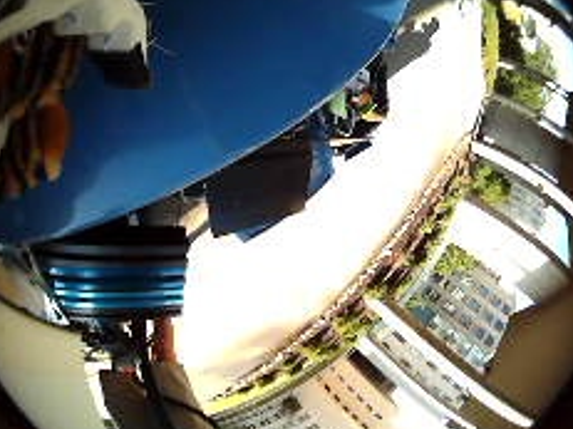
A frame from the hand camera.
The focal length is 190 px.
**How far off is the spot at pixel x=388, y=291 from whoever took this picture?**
497 centimetres

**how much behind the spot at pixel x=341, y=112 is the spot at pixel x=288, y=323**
247 centimetres

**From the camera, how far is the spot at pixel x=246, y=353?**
316 centimetres

